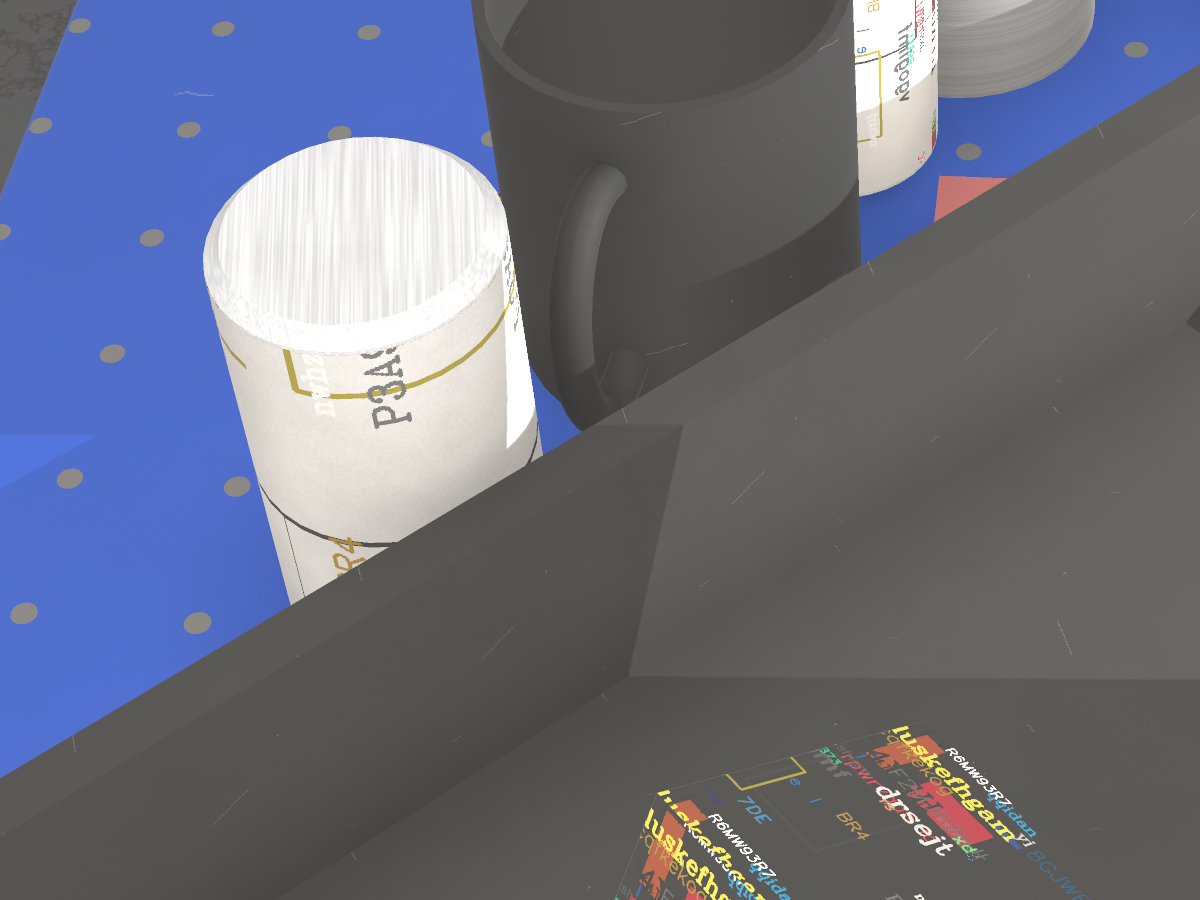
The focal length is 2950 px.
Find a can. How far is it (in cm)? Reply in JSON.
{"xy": [370, 345], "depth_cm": 61.3}
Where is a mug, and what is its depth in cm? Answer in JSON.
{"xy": [666, 178], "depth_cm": 68.0}
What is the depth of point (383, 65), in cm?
85.6
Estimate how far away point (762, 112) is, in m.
0.673
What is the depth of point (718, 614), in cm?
70.3
